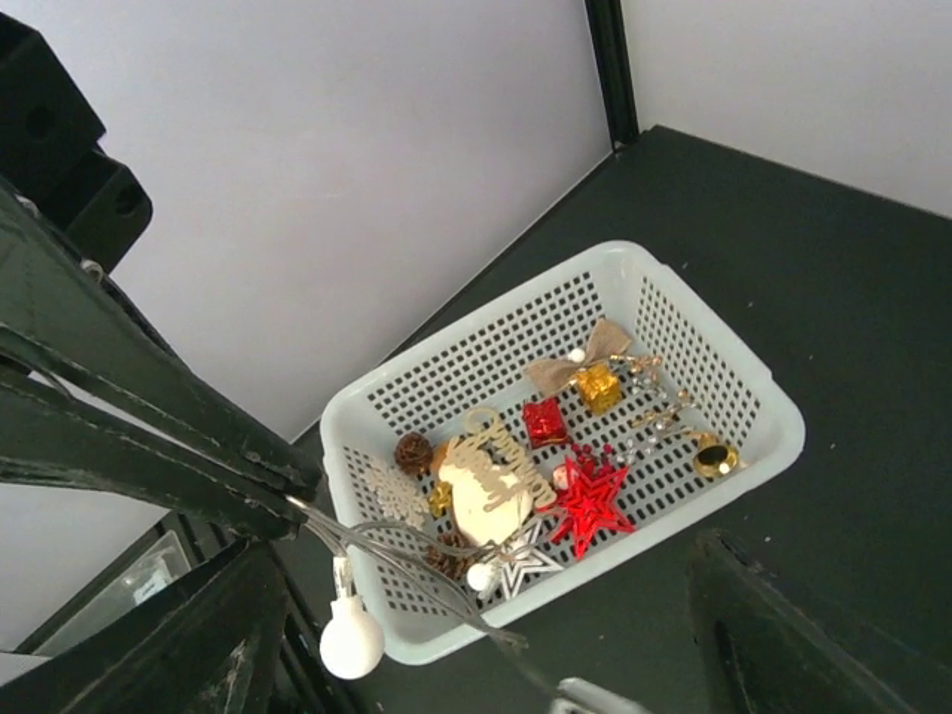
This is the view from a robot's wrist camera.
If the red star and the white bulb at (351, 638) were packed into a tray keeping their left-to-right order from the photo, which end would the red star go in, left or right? right
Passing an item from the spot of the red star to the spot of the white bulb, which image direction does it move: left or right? left
